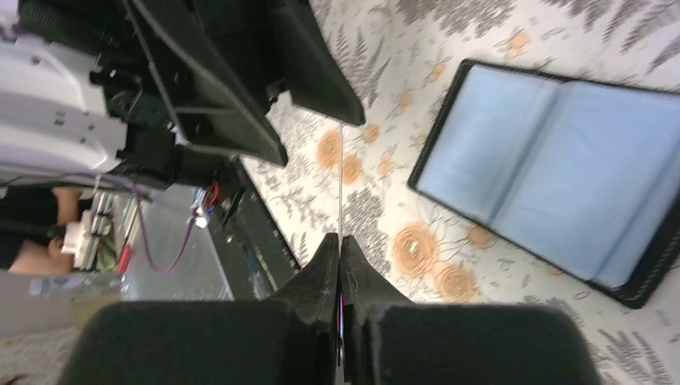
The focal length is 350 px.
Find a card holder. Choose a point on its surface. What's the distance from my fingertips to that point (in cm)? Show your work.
Where the fingertips would meet: pixel (341, 239), depth ≈ 14.9 cm
Card holder: pixel (605, 262), depth ≈ 17.2 cm
Ahead = object depth − fingertip depth = 17.2 − 14.9 = 2.3 cm
Right of the fingertips ≈ 13.2 cm
Down from the fingertips ≈ 1.5 cm
Total distance = √(ahead² + right² + down²) = √(2.3² + 13.2² + 1.5²) = 13.5 cm
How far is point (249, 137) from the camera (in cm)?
17.0
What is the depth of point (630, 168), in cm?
17.0
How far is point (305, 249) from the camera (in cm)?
36.4
